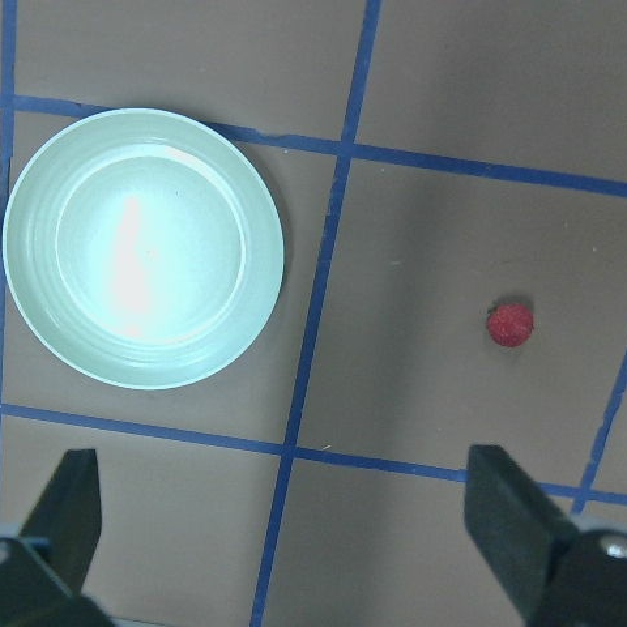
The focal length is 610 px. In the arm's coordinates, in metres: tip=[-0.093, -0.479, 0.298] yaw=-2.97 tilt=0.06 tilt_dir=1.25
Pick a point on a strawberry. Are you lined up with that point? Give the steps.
Strawberry: at (510, 323)
Going straight down, the gripper lands at: (272, 266)
Offset right in the image ≈ 0.166 m
Offset up in the image ≈ -0.042 m
Image right, in the arm's axes = (cos(yaw), sin(yaw)) = (cos(-2.97), sin(-2.97)) = (-0.985, -0.171)
Image up, in the arm's axes = (-sin(yaw), cos(yaw)) = (0.171, -0.985)
Move = offset right * image right + offset up * image up = 0.166 * (-0.985, -0.171) + (-0.042) * (0.171, -0.985) = (-0.171, 0.013) m
Goal = tip + move = (-0.093, -0.479) + (-0.171, 0.013) = (-0.264, -0.466) m
Distance to move = sqrt((-0.171)^2 + 0.013^2) = 0.171 m
Lined up (within 0.02 m)? 0.171 >= 0.02, so no
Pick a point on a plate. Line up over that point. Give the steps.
Plate: at (144, 231)
Going straight down, the gripper lands at: (272, 266)
Offset right in the image ≈ -0.092 m
Offset up in the image ≈ 0.023 m
Image right, in the arm's axes = (cos(yaw), sin(yaw)) = (cos(-2.97), sin(-2.97)) = (-0.985, -0.171)
Image up, in the arm's axes = (-sin(yaw), cos(yaw)) = (0.171, -0.985)
Move = offset right * image right + offset up * image up = -0.092 * (-0.985, -0.171) + 0.023 * (0.171, -0.985) = (0.095, -0.007) m
Goal = tip + move = (-0.093, -0.479) + (0.095, -0.007) = (0.002, -0.486) m
Distance to move = sqrt(0.095^2 + (-0.007)^2) = 0.095 m
Lined up already (within 0.02 m)? 0.095 >= 0.02, so no
